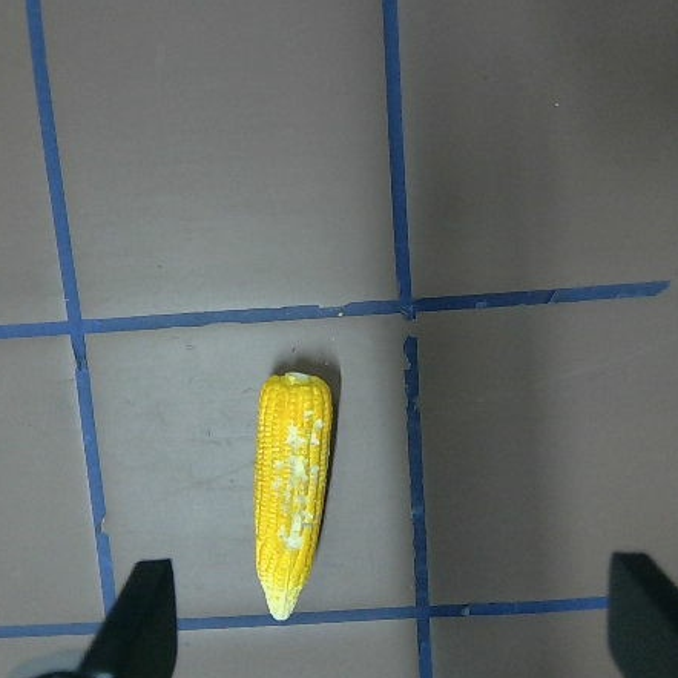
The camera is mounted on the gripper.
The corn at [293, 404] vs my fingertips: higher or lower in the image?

Higher

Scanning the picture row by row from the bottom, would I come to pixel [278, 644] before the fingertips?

Yes

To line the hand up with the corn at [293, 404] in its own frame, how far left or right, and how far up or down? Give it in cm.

Left: 3.8 cm, down: 3.4 cm

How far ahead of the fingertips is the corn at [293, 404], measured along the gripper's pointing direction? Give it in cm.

31.5 cm

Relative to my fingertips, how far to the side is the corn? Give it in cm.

Left: 3.8 cm

